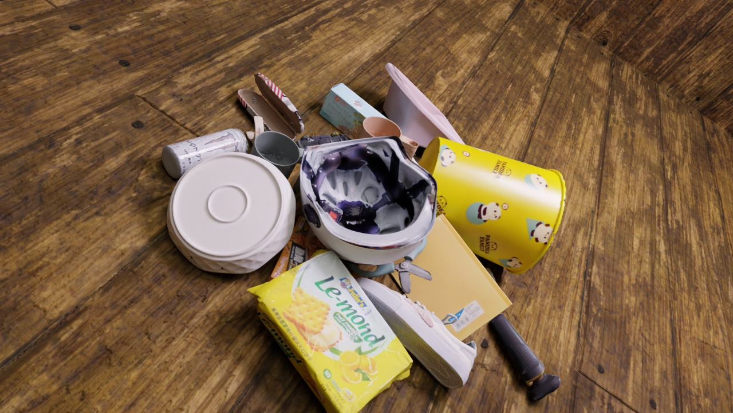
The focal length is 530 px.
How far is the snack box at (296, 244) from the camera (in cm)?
90.0
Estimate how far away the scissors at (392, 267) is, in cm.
94.3
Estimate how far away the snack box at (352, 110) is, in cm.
118.4
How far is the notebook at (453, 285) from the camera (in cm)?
94.5
